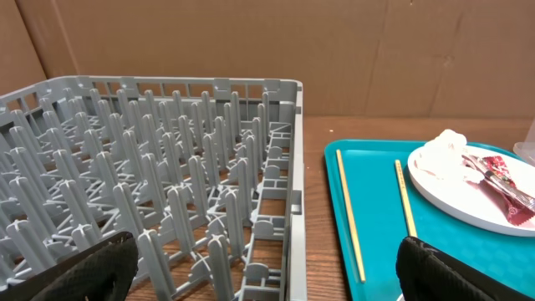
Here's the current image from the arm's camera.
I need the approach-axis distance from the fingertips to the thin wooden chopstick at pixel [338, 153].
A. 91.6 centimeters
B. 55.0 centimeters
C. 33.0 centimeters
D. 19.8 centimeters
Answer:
C
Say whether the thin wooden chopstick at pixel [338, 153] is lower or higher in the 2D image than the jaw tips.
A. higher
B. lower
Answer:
A
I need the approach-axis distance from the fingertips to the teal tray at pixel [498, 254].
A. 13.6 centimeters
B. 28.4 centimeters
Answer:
A
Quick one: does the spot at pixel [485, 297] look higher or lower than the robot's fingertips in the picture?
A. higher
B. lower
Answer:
B
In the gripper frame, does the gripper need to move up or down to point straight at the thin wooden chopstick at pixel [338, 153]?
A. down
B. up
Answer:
A
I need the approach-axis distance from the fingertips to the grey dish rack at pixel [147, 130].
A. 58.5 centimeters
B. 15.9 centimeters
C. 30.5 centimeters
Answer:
C
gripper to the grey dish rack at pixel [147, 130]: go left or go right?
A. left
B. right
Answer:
A
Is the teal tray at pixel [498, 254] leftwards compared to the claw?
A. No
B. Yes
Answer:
A
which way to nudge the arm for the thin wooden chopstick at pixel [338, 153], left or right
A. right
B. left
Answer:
A
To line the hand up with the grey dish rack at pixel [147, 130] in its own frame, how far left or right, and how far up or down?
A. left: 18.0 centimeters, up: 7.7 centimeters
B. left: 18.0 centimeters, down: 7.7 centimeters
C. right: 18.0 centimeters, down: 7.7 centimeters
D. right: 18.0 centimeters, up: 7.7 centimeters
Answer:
B
